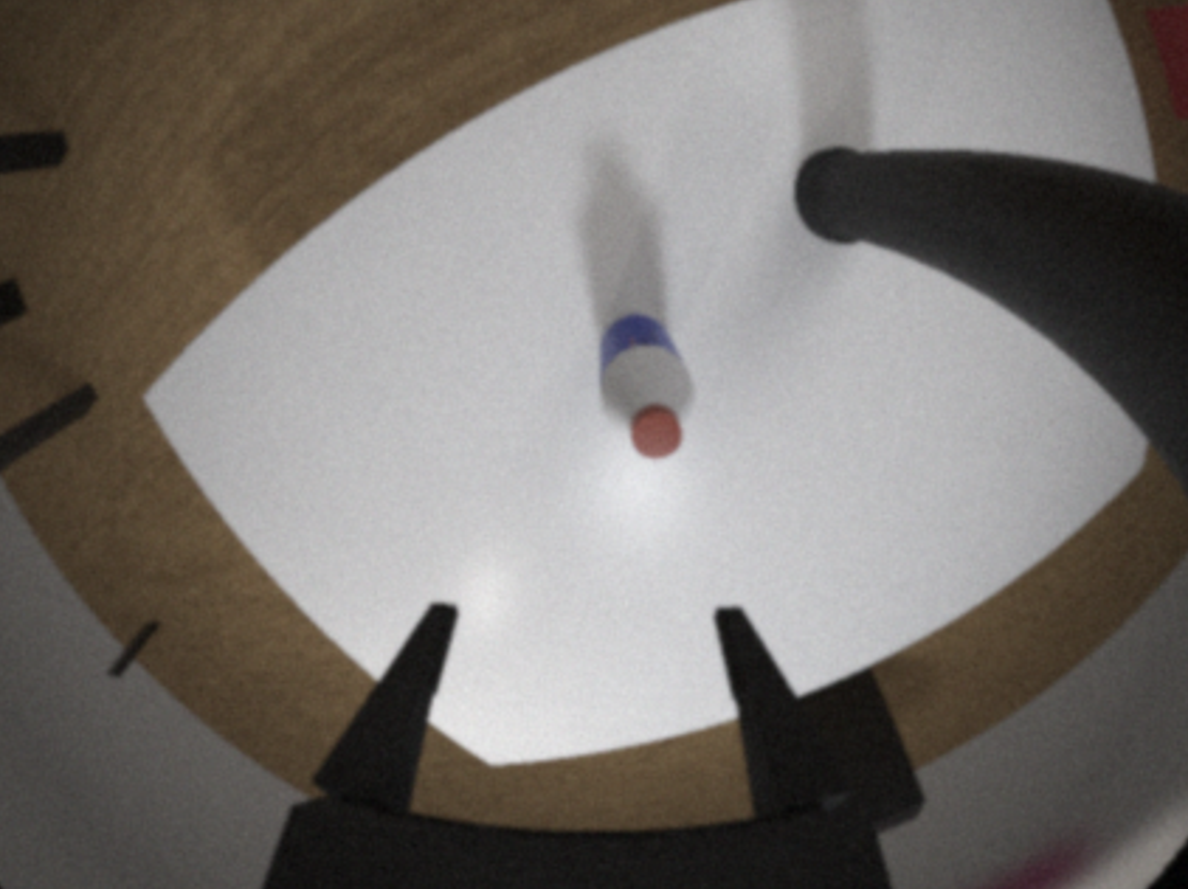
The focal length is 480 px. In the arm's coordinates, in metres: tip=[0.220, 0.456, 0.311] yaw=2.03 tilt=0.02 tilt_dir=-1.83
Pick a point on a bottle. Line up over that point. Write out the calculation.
Bottle: at (643, 384)
Where the gripper would land: (594, 332)
Offset right in the picture ≈ 0.030 m
Offset up in the picture ≈ 0.009 m (measured parallel to the ground, though from here the point appears below the landing spot)
Picture right, in the arm's axes = (cos(yaw), sin(yaw)) = (cos(2.03), sin(2.03)) = (-0.443, 0.896)
Picture up, in the arm's axes = (-sin(yaw), cos(yaw)) = (-0.896, -0.443)
Move = offset right × picture right + offset up × picture up = 0.030 × (-0.443, 0.896) + 0.009 × (-0.896, -0.443) = (-0.021, 0.023) m
New position = tip + move = (0.220, 0.456) + (-0.021, 0.023) = (0.199, 0.479) m
Distance to move = √((-0.021)² + 0.023²) = 0.031 m
Lined up before the move (within 0.02 m)? 0.031 ≥ 0.02, so no
